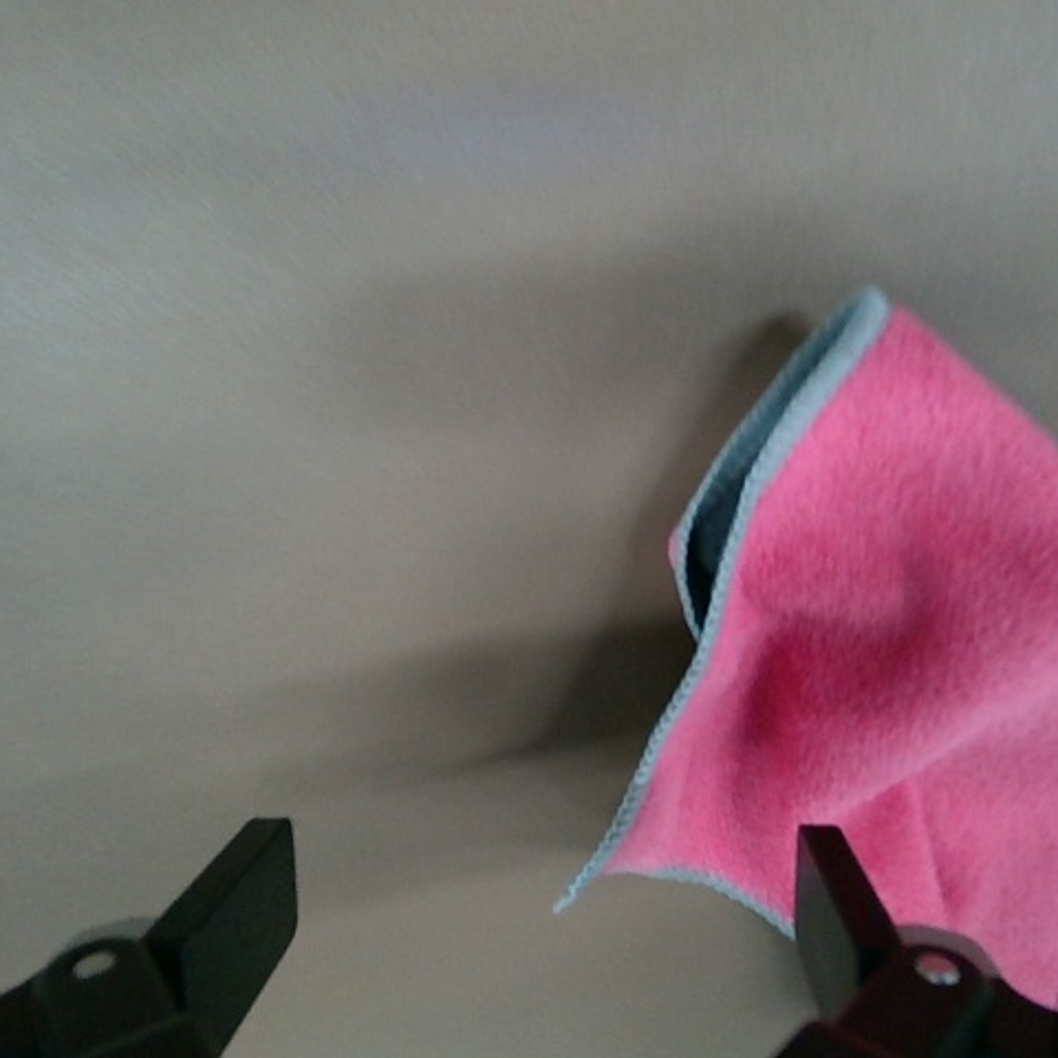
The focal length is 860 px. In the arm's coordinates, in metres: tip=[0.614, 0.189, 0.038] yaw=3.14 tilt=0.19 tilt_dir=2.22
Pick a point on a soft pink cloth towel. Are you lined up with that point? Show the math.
Soft pink cloth towel: pixel (957, 684)
Where the gripper would land: (542, 735)
Error right in the image ~ 0.088 m
Error up in the image ~ 0.020 m
Image right, in the arm's axes = (cos(yaw), sin(yaw)) = (cos(3.14), sin(3.14)) = (-1.000, 0.002)
Image up, in the arm's axes = (-sin(yaw), cos(yaw)) = (-0.002, -1.000)
Move = error right * image right + error up * image up = 0.088 * (-1.000, 0.002) + 0.020 * (-0.002, -1.000) = (-0.088, -0.020) m
New position = tip + move = (0.614, 0.189) + (-0.088, -0.020) = (0.526, 0.169) m
Length of the move = sqrt((-0.088)**2 + (-0.020)**2) = 0.090 m
Lined up (within 0.02 m)? 0.090 >= 0.02, so no
